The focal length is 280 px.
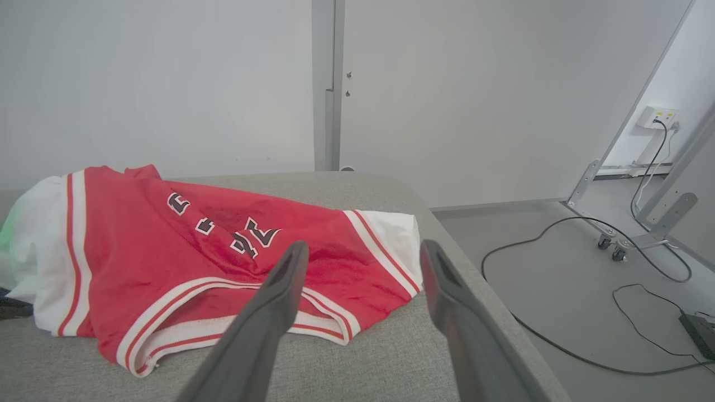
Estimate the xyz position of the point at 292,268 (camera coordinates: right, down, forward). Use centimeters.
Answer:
(-2.1, 2.3, 9.3)

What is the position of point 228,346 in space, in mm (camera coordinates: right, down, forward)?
(-30, 35, 65)

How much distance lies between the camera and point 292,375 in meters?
0.21

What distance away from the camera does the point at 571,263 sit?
88.6 centimetres

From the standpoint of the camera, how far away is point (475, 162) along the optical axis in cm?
94.7

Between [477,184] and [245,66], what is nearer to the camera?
[245,66]

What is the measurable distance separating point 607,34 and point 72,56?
129.9 centimetres

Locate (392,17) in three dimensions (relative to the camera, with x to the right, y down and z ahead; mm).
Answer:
(87, -425, 636)

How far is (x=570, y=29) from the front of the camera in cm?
74.4

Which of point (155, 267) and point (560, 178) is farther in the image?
point (560, 178)

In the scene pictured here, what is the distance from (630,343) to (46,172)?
1.40 m

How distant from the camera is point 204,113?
566 mm

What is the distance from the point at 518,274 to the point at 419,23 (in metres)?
0.76

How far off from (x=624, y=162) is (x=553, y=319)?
4.430ft

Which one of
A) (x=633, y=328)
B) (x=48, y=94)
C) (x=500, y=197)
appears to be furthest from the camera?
(x=500, y=197)

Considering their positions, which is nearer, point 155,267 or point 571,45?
point 155,267

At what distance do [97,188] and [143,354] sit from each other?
0.16 metres

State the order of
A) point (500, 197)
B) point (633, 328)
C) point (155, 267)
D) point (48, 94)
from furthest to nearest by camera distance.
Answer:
point (500, 197)
point (633, 328)
point (48, 94)
point (155, 267)

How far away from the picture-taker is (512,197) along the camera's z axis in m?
1.10

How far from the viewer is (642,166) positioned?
4.939ft

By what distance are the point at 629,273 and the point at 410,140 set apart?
2.767 ft

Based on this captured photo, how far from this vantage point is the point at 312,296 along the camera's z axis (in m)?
0.25

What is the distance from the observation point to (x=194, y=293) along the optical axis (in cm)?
21.4
